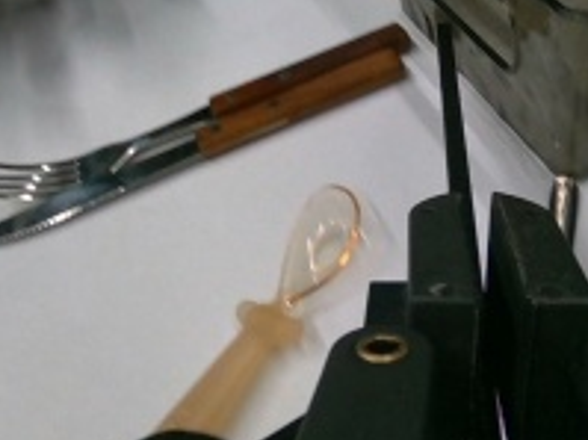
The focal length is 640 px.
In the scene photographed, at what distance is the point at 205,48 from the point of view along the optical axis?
1.152 feet

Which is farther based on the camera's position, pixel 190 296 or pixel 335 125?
pixel 335 125

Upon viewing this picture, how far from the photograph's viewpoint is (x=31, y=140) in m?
0.339

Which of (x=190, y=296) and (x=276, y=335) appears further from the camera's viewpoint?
(x=190, y=296)

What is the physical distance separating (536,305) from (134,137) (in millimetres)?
273

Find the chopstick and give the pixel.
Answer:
[447, 110]

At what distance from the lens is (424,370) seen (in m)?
0.064

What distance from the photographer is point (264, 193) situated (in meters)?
0.271

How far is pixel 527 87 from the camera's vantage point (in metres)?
0.222

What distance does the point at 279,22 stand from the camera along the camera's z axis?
1.147ft

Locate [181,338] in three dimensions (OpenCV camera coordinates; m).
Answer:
(-0.038, 0.041, 0.238)

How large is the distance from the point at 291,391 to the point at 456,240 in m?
0.141

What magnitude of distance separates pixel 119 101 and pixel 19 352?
0.137m

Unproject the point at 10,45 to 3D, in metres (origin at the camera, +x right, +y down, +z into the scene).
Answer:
(-0.162, -0.102, 0.405)

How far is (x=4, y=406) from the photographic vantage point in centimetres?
24.2

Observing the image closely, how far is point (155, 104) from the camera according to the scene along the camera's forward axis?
331 mm

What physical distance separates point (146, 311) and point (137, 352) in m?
0.017

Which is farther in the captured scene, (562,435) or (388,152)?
(388,152)
